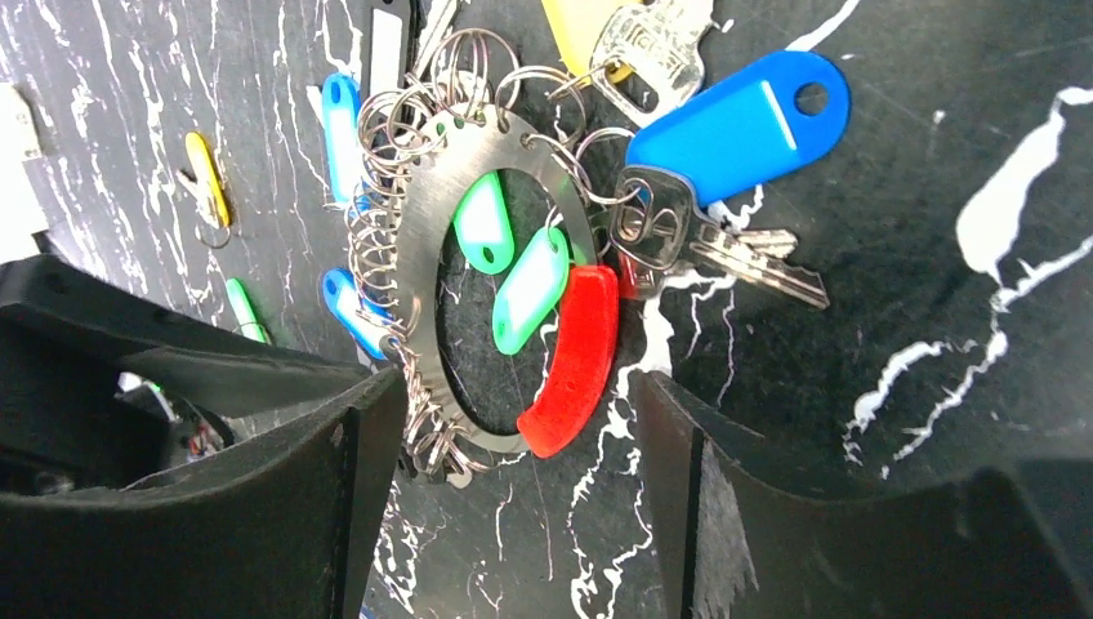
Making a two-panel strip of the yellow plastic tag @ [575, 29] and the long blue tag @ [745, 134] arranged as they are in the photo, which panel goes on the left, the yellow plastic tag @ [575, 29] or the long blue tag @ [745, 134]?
the yellow plastic tag
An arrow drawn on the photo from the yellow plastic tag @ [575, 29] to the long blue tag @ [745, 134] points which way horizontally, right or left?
right
